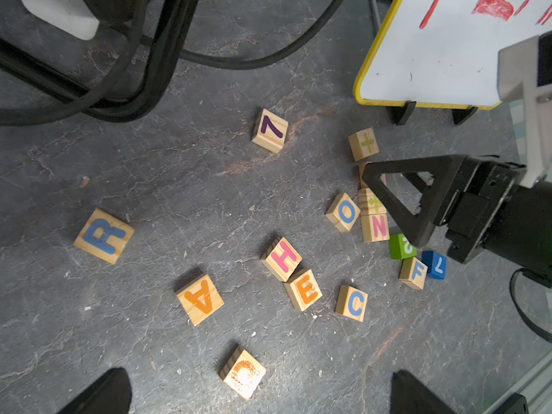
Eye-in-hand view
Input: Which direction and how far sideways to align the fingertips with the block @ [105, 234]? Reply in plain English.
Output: The TCP must translate sideways to align with the block @ [105, 234], by 111 mm left.
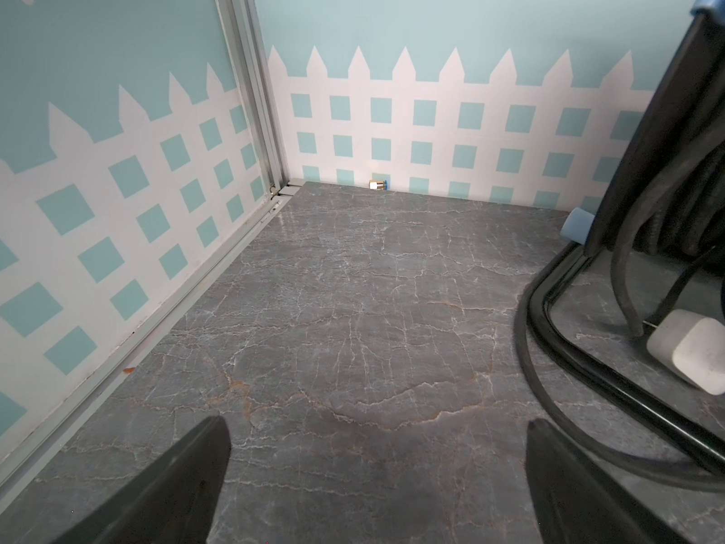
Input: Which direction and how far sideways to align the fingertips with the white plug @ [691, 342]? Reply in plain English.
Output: The TCP must translate sideways to align with the white plug @ [691, 342], by 205 mm right.
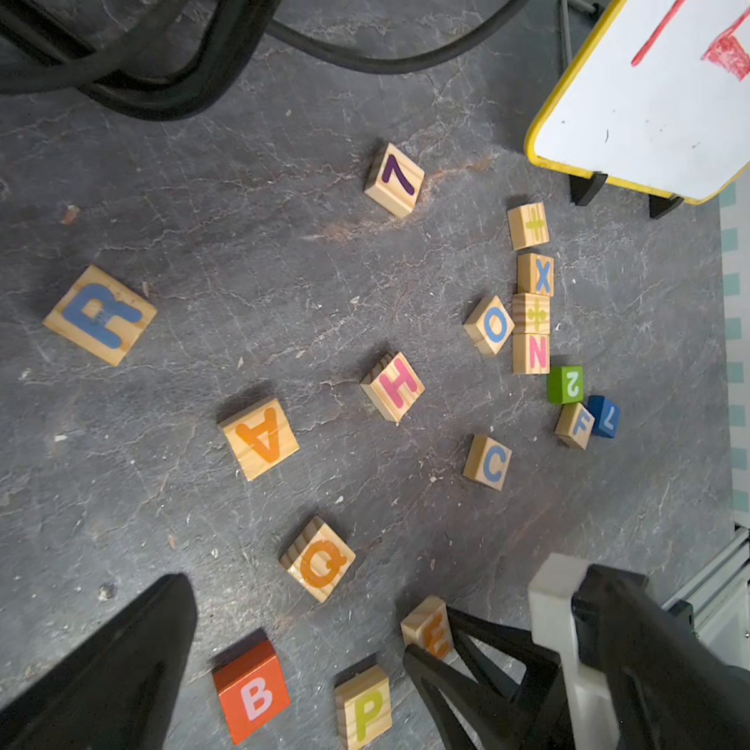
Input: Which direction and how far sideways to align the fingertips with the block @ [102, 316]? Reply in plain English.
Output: The TCP must translate sideways to align with the block @ [102, 316], by 122 mm left.
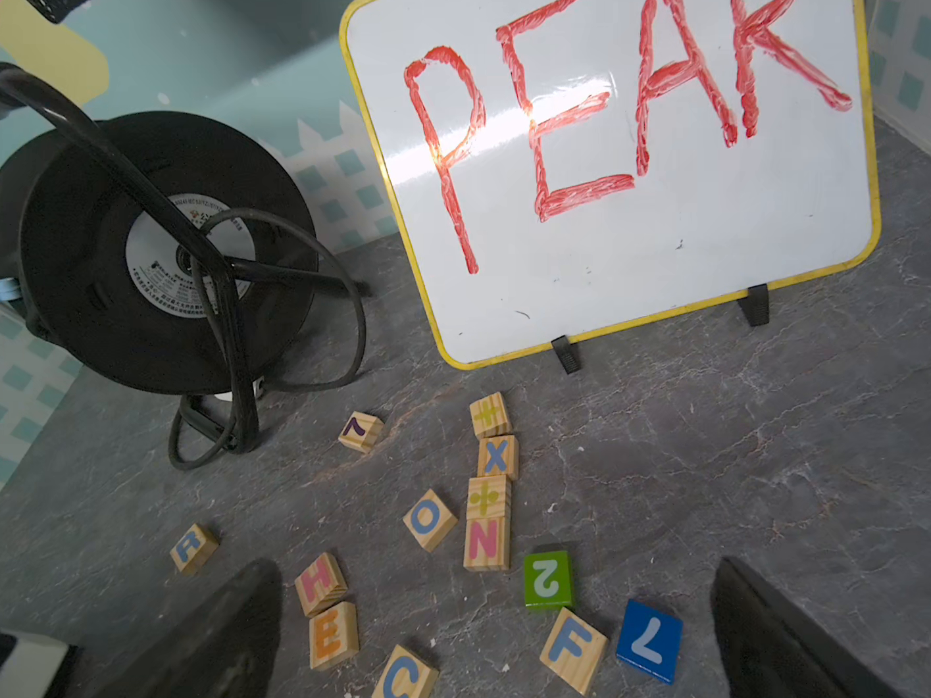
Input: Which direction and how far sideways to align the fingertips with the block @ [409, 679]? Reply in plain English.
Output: The TCP must translate sideways to align with the block @ [409, 679], by 56 mm left.
